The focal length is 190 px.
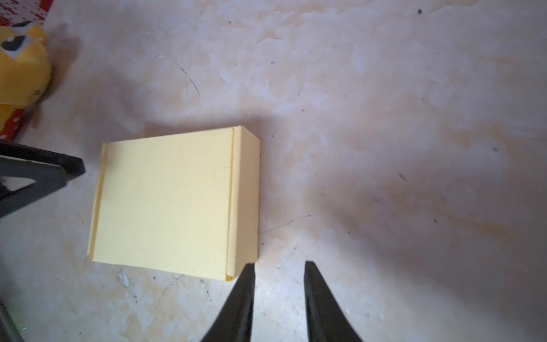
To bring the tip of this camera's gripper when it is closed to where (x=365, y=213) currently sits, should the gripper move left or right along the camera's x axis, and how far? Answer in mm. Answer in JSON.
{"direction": "right", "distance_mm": 68}

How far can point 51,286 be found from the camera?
24.5cm

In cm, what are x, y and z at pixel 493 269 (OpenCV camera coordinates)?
(13.8, 6.0, 12.1)

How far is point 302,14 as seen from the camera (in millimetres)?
188

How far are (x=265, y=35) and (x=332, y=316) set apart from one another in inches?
8.75

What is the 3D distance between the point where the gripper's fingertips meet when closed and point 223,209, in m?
0.063

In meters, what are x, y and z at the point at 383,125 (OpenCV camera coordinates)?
(0.086, -0.031, 0.152)

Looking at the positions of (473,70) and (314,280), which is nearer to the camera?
(314,280)

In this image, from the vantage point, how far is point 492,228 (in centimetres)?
12.4

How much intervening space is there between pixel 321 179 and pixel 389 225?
0.058 metres

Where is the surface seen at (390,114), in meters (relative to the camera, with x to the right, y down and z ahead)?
(0.091, -0.039, 0.152)

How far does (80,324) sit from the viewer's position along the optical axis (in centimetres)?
22.2

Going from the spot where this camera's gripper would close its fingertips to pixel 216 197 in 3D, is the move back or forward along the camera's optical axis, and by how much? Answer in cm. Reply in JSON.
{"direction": "forward", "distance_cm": 4.7}

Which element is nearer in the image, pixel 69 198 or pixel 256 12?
pixel 256 12

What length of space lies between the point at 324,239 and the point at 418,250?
0.212ft

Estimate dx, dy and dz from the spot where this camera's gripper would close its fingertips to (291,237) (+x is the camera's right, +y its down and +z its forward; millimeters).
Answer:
(13, 4, 67)

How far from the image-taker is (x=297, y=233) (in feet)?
0.527

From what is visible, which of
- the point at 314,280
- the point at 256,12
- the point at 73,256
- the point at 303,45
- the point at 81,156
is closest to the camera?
the point at 314,280

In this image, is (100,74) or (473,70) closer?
(473,70)

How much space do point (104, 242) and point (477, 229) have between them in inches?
11.43

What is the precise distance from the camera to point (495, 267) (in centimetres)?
12.1

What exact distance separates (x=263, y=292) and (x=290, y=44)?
0.703 ft

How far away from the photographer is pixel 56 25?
0.336 m

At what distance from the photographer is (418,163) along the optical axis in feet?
0.463

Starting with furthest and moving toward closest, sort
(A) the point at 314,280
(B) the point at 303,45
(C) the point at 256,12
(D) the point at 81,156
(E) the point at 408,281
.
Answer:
(D) the point at 81,156 → (C) the point at 256,12 → (B) the point at 303,45 → (E) the point at 408,281 → (A) the point at 314,280

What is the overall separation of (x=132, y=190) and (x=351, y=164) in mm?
189

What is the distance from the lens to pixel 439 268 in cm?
12.9
